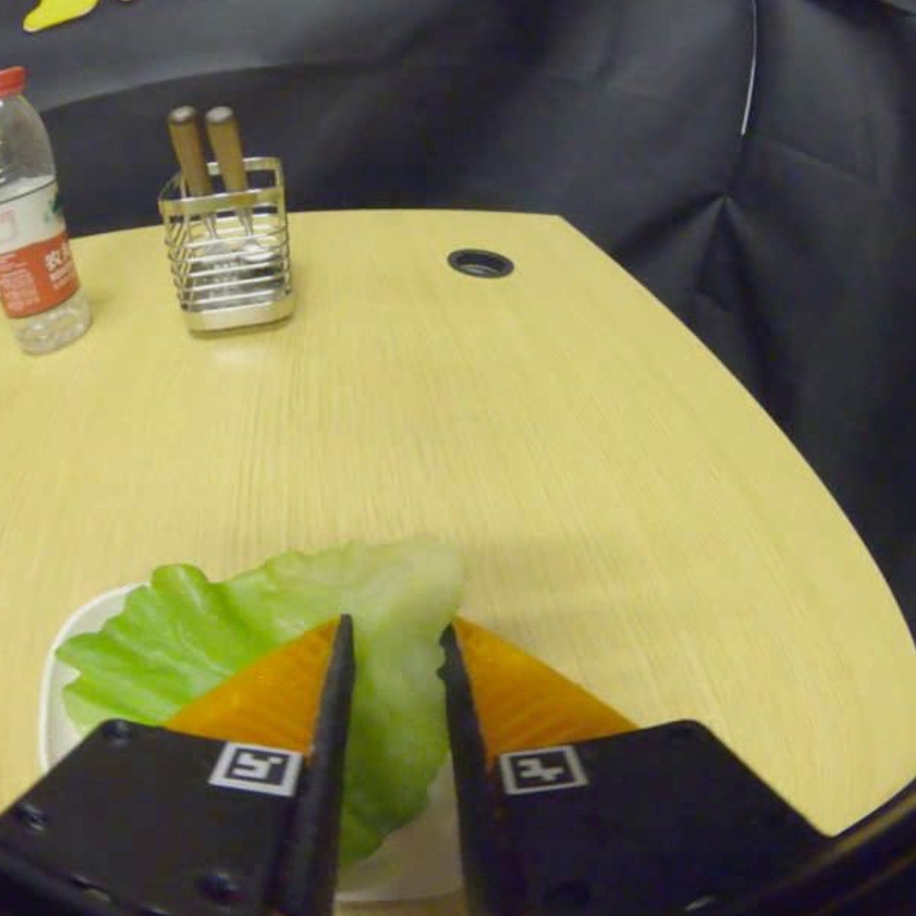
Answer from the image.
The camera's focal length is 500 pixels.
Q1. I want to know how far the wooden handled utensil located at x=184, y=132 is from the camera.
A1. The camera is separated from the wooden handled utensil located at x=184, y=132 by 169mm.

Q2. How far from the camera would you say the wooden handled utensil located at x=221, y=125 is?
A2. Measured from the camera, the wooden handled utensil located at x=221, y=125 is 180mm away.

